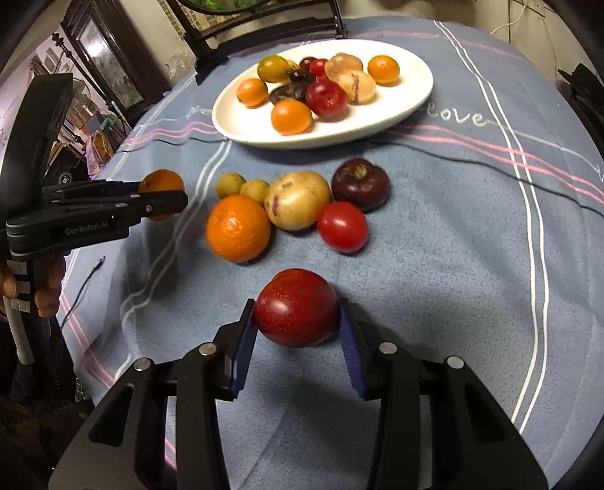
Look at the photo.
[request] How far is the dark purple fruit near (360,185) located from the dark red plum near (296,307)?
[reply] 8.9 cm
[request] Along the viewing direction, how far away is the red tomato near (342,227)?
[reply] 13.0 cm
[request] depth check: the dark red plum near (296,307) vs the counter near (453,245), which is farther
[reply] The counter
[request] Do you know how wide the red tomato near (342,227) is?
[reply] 3.3 cm
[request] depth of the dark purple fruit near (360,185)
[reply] 14.3 cm
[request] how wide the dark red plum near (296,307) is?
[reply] 4.0 cm
